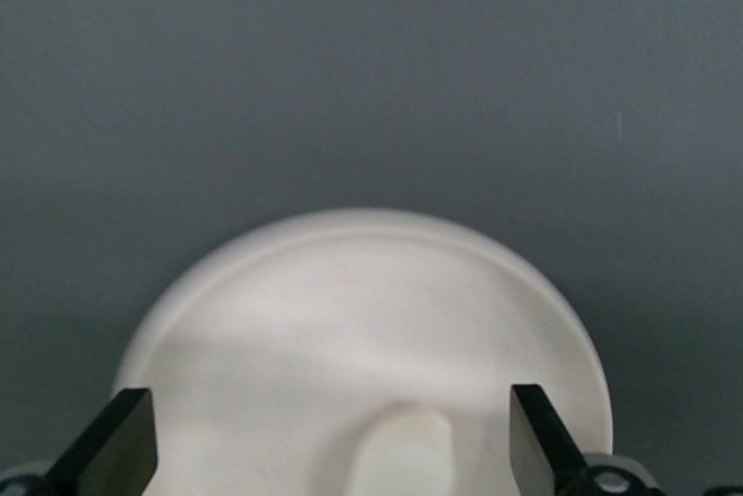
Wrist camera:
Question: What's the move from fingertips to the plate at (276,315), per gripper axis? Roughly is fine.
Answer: 3 cm to the left, 0 cm up, 9 cm forward.

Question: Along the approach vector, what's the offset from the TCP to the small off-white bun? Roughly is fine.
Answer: 10 cm.

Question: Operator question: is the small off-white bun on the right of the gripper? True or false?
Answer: True.

